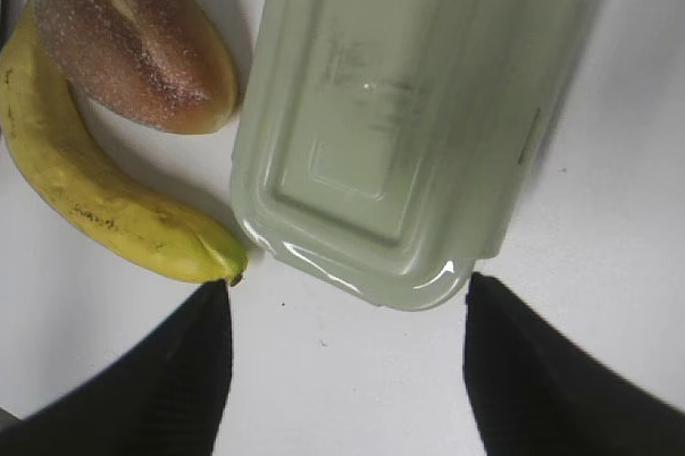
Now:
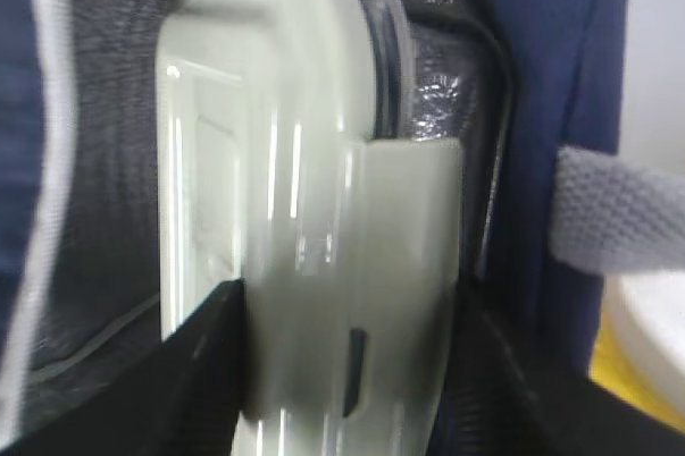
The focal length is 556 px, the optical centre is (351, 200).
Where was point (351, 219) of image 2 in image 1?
out of view
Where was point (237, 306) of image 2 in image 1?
on the gripper
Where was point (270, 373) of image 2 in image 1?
out of view
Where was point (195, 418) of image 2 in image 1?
on the gripper
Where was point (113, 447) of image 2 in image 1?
on the gripper
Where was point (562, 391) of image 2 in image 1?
on the gripper
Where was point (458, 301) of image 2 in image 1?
on the gripper
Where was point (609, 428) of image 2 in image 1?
on the gripper
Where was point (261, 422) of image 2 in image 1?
out of view
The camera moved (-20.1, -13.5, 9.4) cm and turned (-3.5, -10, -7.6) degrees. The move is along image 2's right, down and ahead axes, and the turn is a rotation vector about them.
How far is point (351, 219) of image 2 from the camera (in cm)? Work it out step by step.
In image 1: out of view, so can't triangulate
Depth ≈ 9.0 cm
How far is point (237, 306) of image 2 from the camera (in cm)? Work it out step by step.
In image 1: it moves with the camera, so can't triangulate
Depth ≈ 10.8 cm
